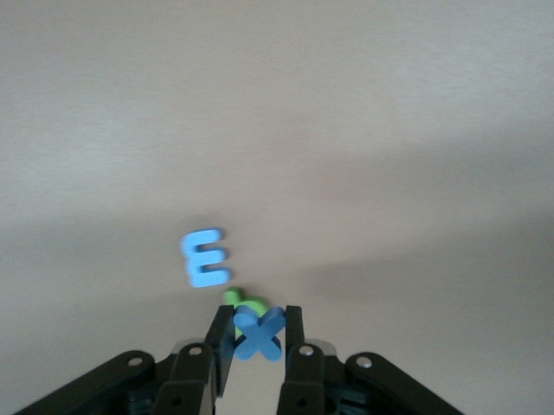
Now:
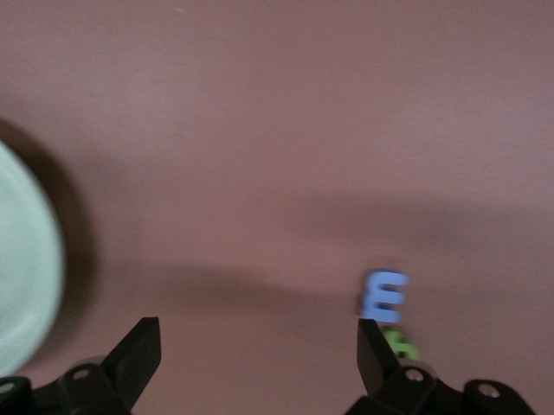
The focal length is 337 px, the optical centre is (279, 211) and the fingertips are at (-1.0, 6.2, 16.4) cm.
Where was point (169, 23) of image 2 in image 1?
out of view
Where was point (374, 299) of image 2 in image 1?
[195, 263]
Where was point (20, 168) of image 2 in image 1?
out of view
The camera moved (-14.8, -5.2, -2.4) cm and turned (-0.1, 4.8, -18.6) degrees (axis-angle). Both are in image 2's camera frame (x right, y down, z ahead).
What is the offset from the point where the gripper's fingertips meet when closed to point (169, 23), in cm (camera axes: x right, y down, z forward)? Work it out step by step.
In image 1: out of view, so can't triangulate
Estimated depth ≈ 21.0 cm
Right of the camera ≈ -7.0 cm
Down from the camera ≈ -11.8 cm
Offset = (right, down, depth) - fingertips = (-7.0, -11.8, 21.0) - (-1.0, 6.2, 16.4) = (-6.0, -18.0, 4.6) cm
Between the fingers? no
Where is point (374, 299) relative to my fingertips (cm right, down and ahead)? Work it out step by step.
In image 1: (195, 263)
Lens distortion: small
Corrected for the turn = (195, 263) rotated by (0.1, -4.8, 18.6) degrees = (152, 229)
Disparity in x = 152 - 374 = -222 px
Pixels from centre = 152 - 279 = -127 px
Depth = (focal length × move right - pixels from centre × move ahead) / disparity = (337 × (-14.8) - (-127) × (-2.4)) / (-222) = (-4987.6 - 304.8) / (-222) = -5292.4 / (-222) = 23.8 cm
Right of the camera = (x - centre x) × depth / focal length = (374 - 279) × 23.8 / 337 = 6.7 cm
Down from the camera = (y - centre y) × depth / focal length = (299 - 211) × 23.8 / 337 = 6.2 cm
Offset = (right, down, depth) - fingertips = (6.7, 6.2, 23.8) - (-1.0, 6.2, 16.4) = (7.7, 0.0, 7.4) cm
Between the fingers? no
